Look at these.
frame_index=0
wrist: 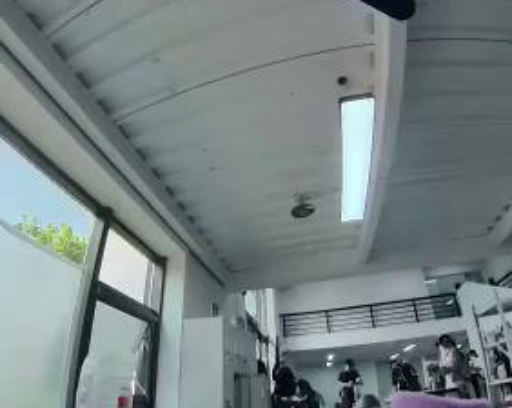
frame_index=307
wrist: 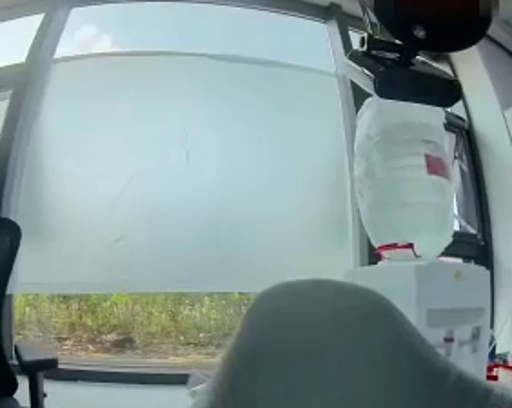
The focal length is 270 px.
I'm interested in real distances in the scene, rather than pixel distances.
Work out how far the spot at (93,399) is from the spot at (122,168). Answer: Roughly 0.98 m
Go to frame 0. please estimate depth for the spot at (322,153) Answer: Roughly 2.28 m
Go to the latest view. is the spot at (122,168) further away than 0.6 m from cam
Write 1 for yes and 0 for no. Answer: 1
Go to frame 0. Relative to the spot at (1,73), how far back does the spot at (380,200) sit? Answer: Roughly 1.30 m
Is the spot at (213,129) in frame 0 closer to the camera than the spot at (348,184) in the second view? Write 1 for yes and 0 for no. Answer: 0
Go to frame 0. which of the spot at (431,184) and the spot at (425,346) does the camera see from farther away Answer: The spot at (425,346)
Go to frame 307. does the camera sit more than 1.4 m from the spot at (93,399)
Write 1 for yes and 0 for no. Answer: 0
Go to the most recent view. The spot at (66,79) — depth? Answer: Roughly 1.26 m
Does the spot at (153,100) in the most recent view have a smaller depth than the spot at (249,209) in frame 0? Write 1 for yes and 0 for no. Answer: 1
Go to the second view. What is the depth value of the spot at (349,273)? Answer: Roughly 0.75 m
